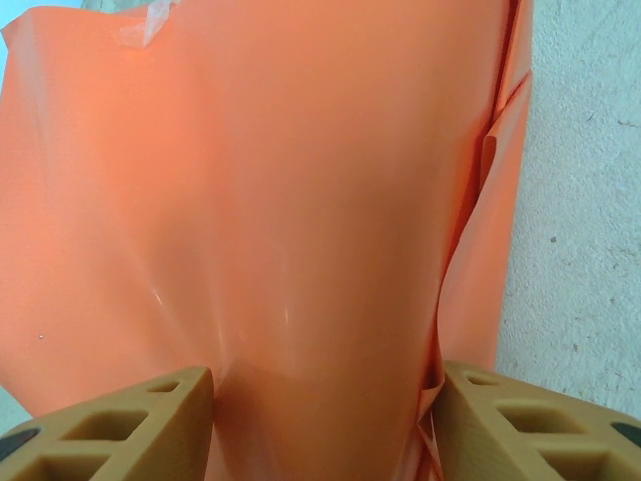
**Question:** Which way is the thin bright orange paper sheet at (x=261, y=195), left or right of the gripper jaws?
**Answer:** left

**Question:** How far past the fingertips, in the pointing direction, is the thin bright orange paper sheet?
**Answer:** about 2.4 cm

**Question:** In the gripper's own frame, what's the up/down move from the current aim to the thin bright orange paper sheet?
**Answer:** up by 3.8 cm

